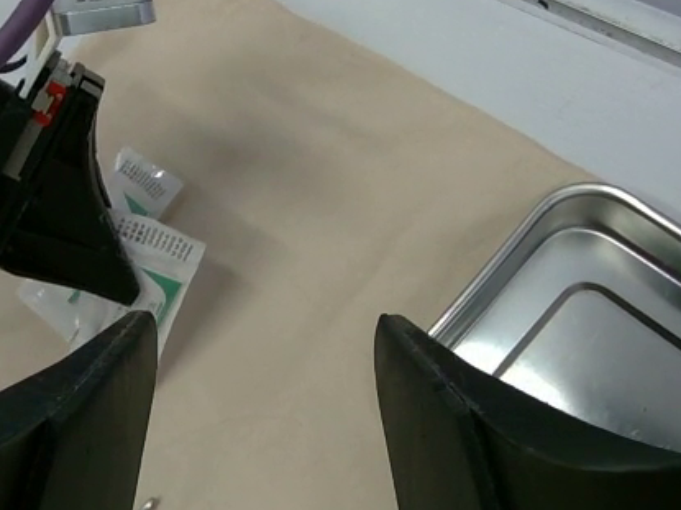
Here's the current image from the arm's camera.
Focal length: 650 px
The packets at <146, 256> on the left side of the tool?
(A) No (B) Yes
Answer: (B)
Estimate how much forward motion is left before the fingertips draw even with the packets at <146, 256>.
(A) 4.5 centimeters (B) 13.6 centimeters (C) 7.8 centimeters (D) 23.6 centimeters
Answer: (B)
